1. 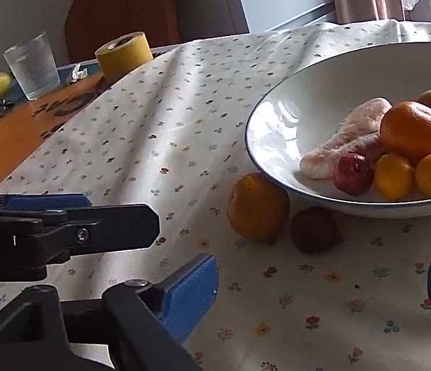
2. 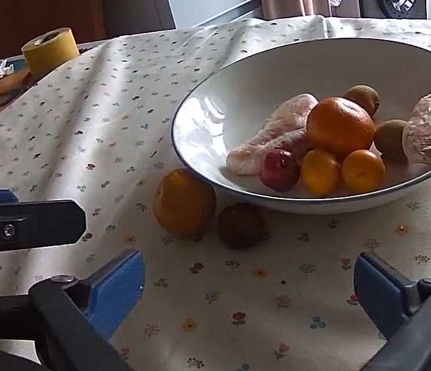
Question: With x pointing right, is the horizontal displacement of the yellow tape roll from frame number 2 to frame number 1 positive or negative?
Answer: positive

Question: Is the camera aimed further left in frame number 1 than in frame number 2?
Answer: yes

